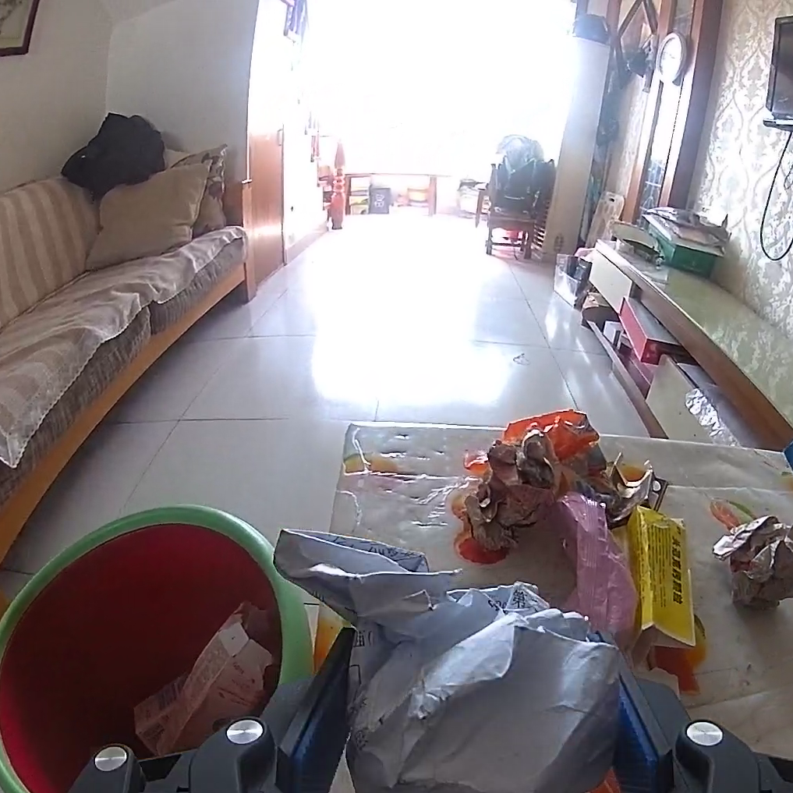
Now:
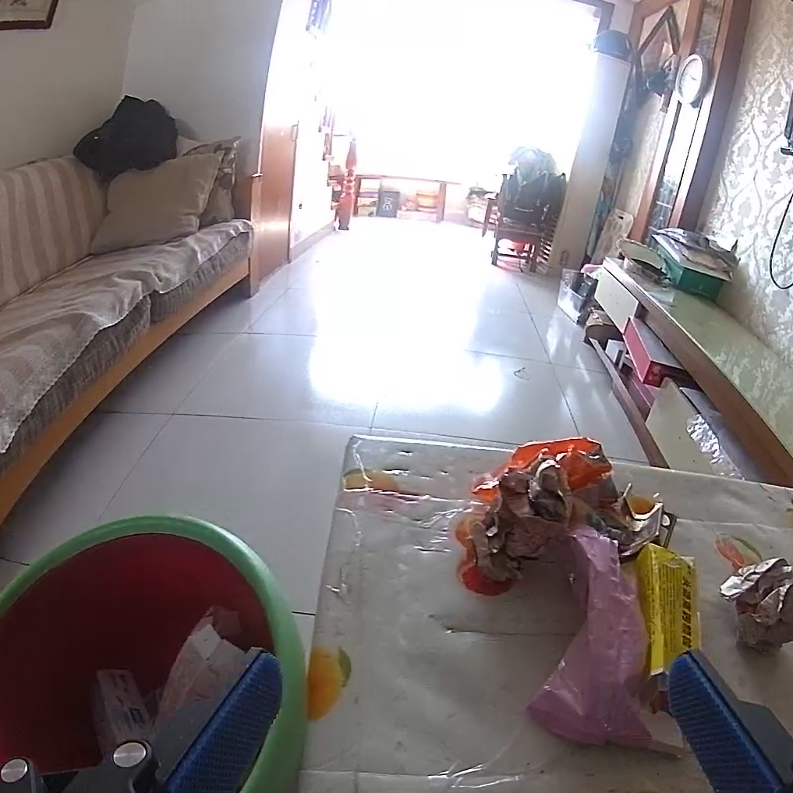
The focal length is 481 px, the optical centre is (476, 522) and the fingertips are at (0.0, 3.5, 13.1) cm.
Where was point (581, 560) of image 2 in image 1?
[570, 523]
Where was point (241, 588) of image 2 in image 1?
[251, 568]
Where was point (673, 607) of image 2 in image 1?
[662, 565]
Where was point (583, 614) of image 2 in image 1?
[574, 574]
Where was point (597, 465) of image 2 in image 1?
[583, 434]
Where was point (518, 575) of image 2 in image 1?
[513, 544]
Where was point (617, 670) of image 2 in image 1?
[607, 626]
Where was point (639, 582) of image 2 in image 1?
[630, 544]
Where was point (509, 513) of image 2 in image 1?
[500, 484]
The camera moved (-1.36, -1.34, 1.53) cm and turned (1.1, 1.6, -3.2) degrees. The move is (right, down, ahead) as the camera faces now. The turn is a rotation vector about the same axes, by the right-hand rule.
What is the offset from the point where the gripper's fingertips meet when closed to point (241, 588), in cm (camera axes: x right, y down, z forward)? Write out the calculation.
Match in image 1: (251, 568)
Lens distortion: too large to triangulate
Depth by eye ≈ 26.7 cm
Right of the camera ≈ -14.4 cm
Down from the camera ≈ 4.1 cm
Offset = (right, down, depth) - fingertips = (-14.4, 4.1, 26.7) - (0.0, 3.5, 13.1) = (-14.4, 0.6, 13.6) cm
Between the fingers? no
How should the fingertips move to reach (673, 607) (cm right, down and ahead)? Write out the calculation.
Match in image 1: (662, 565)
Lens distortion: too large to triangulate
Depth by eye ≈ 28.4 cm
Right of the camera ≈ 12.5 cm
Down from the camera ≈ 5.4 cm
Offset = (right, down, depth) - fingertips = (12.5, 5.4, 28.4) - (0.0, 3.5, 13.1) = (12.5, 1.9, 15.3) cm
Between the fingers? no
